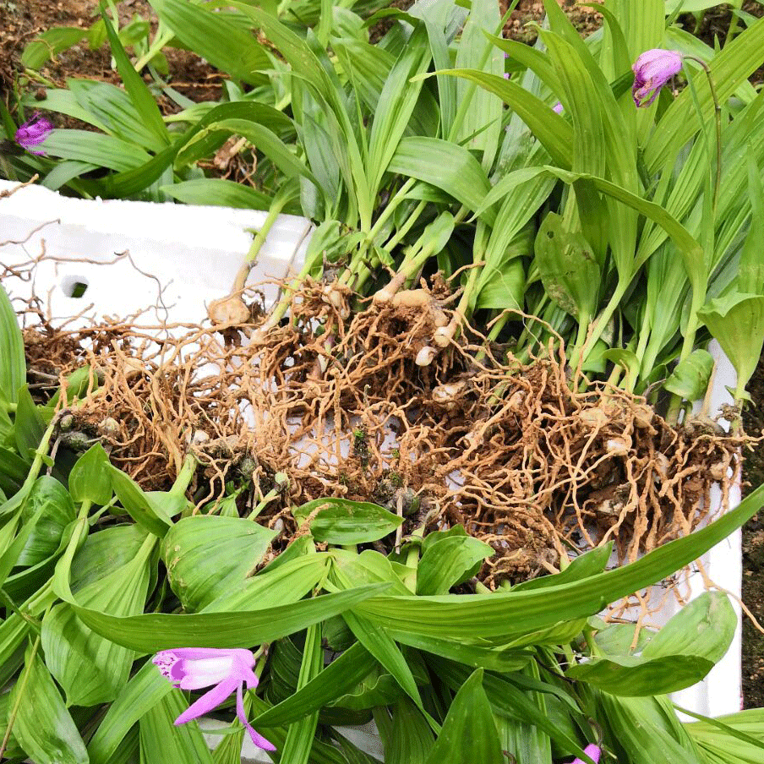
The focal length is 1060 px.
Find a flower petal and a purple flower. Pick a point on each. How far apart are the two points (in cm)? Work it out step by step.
Flower petal: at (248, 726), depth ≈ 54.2 cm
Purple flower: at (209, 674), depth ≈ 55.1 cm
Offset in the image plane ≈ 3.2 cm
Depth offset = 55.1 − 54.2 = 0.9 cm
Total distance = √(offset in the image plane² + depth offset²) = √(3.2² + 0.9²) = 3.3 cm
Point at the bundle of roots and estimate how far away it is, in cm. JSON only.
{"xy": [390, 424], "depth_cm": 81.8}
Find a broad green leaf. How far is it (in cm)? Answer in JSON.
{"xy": [219, 622], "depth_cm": 52.0}
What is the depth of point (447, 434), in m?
0.779
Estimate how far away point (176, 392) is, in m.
0.775
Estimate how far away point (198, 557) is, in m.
0.613
